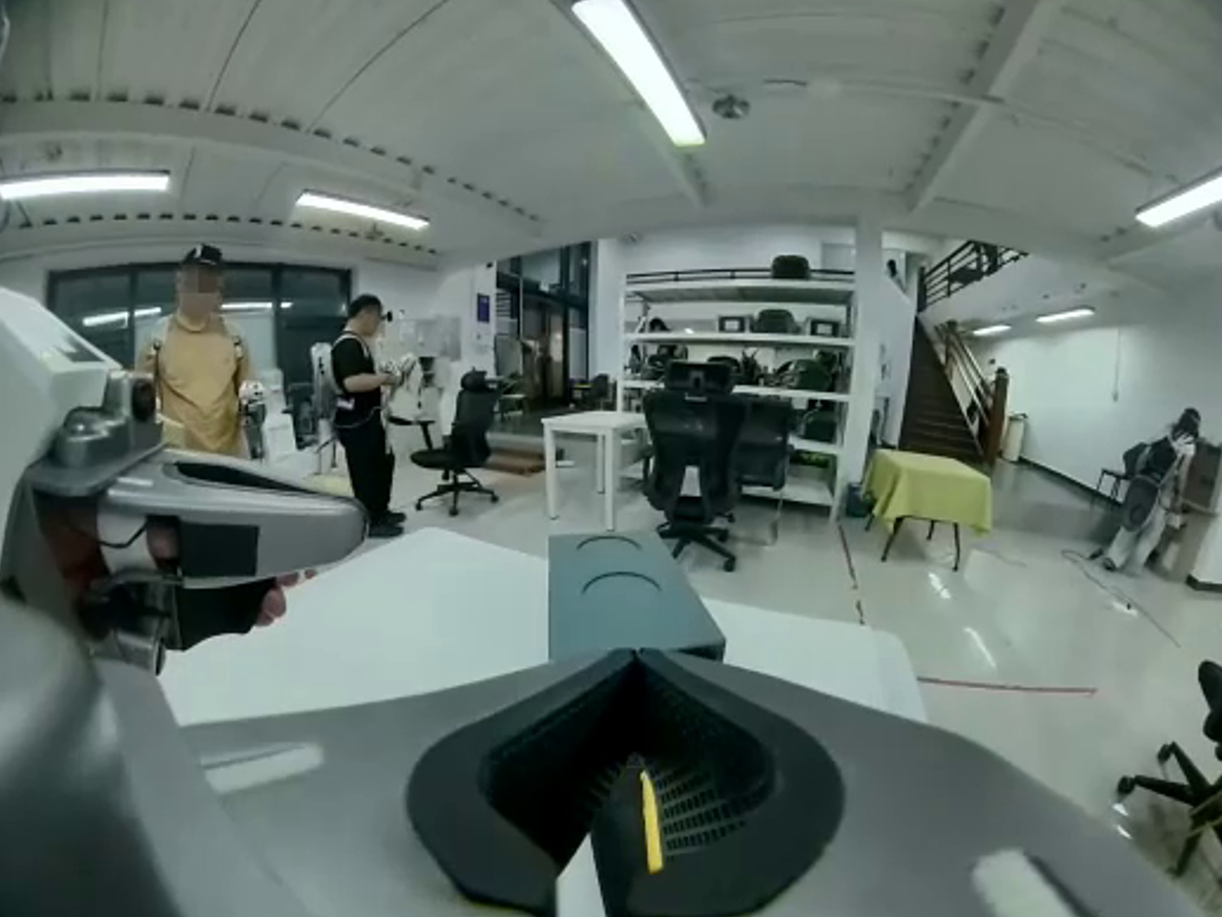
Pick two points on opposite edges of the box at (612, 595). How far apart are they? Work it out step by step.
Physical span: about 15.4 cm
Edge pixels: (550, 598), (699, 593)
Apparent span = sqrt((699 - 550)^2 + (598 - 593)^2) = 149 px
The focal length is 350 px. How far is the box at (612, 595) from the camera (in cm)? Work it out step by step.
Distance from the camera = focal length * physical span / apparent span = 350 * 15.4 / 149 = 36.2 cm
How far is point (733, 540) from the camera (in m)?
2.464
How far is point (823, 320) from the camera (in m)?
2.607
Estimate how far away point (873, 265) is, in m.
2.601
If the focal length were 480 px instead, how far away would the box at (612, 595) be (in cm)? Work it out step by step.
Distance from the camera = focal length * physical span / apparent span = 480 * 15.4 / 149 = 49.6 cm
